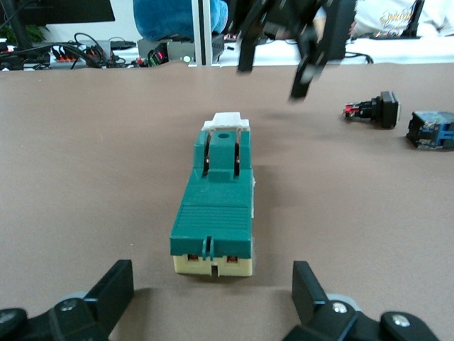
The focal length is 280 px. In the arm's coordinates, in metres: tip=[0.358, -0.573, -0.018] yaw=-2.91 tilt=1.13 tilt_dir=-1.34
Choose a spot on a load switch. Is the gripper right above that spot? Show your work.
Load switch: pixel (216, 206)
Going straight down, the gripper lands at: (211, 277)
Error right in the picture ≈ 0.003 m
Error up in the picture ≈ 0.021 m
Picture right, in the arm's axes = (cos(yaw), sin(yaw)) = (cos(-2.91), sin(-2.91)) = (-0.973, -0.230)
Picture up, in the arm's axes = (-sin(yaw), cos(yaw)) = (0.230, -0.973)
Move = error right × picture right + error up × picture up = 0.003 × (-0.973, -0.230) + 0.021 × (0.230, -0.973) = (0.002, -0.021) m
Target = tip + move = (0.358, -0.573) + (0.002, -0.021) = (0.360, -0.594) m
Length of the move = √(0.002² + (-0.021)²) = 0.021 m
Lined up (within 0.02 m)? 0.021 ≥ 0.02, so no
